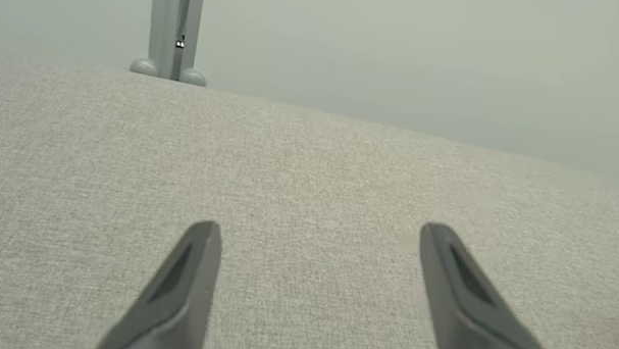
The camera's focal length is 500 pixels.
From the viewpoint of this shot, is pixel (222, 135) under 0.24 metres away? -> nope
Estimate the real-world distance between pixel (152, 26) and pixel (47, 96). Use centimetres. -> About 36.2 centimetres, straight-line.
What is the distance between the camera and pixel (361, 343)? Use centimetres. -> Maybe 22.3 centimetres.
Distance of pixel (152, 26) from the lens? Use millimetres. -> Estimated at 668 millimetres.
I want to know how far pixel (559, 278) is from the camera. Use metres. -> Estimated at 0.303 metres.
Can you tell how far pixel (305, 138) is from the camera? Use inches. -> Its depth is about 14.8 inches.
